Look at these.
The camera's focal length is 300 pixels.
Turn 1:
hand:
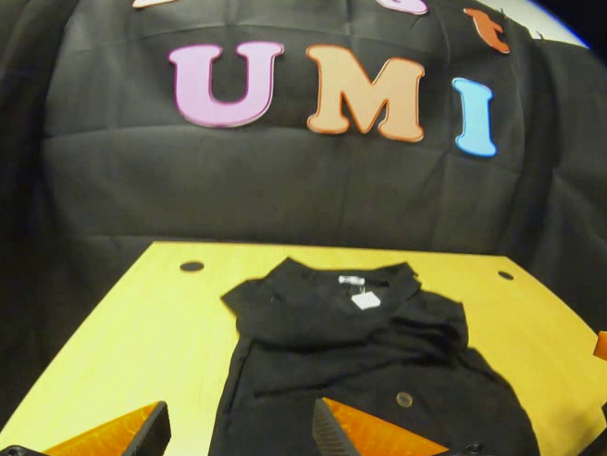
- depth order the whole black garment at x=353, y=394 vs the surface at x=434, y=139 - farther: surface at x=434, y=139
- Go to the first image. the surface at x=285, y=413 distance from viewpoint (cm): 23.9
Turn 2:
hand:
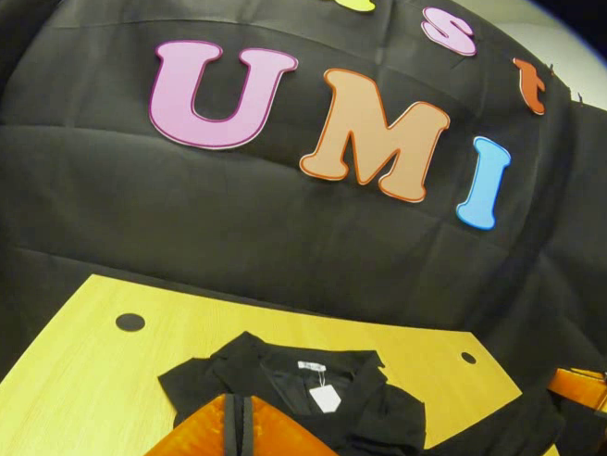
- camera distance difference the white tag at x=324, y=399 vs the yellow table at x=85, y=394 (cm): 14.2
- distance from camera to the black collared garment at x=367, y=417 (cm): 33.9
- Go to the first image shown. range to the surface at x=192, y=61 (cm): 63.2
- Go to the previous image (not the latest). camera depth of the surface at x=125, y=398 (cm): 22.3
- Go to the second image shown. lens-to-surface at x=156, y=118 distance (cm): 51.1
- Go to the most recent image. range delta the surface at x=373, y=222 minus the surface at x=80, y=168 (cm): 19.0
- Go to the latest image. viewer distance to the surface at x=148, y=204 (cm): 54.9
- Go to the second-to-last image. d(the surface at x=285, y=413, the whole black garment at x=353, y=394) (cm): 8.5
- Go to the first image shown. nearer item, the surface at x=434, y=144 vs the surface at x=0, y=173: surface at x=0, y=173
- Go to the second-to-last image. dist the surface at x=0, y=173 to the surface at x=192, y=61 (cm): 60.7
